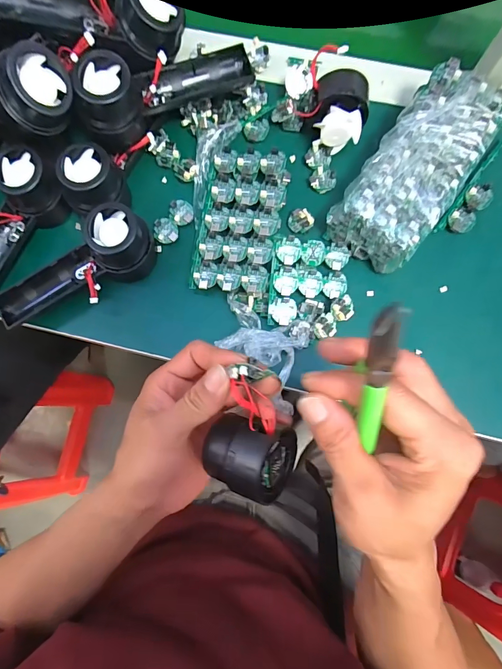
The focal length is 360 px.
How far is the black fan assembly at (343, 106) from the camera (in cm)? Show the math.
Edges: (346, 68), (333, 156)
True span: about 8.2 cm
Span in the image = sqrt((346 - 333)^2 + (156 - 68)^2) = 89 px
Distance = focal length * true span / span in the image = 360 * 8.2 / 89 = 33.2 cm
